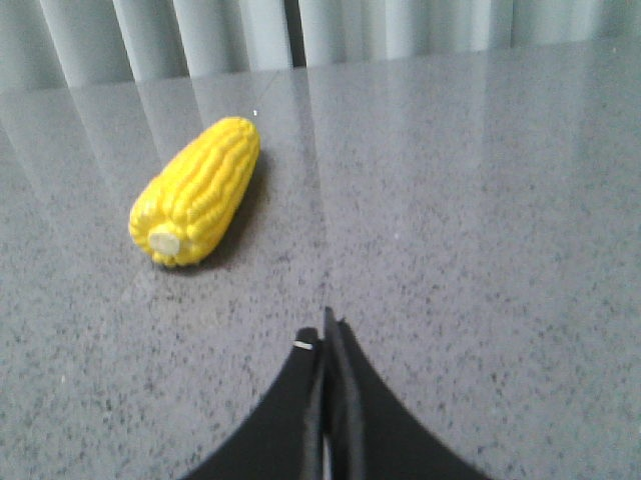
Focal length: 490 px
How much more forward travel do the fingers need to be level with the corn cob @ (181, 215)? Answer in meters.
About 0.15 meters.
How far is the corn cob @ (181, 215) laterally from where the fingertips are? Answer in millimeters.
Estimate: 75 millimeters to the left.
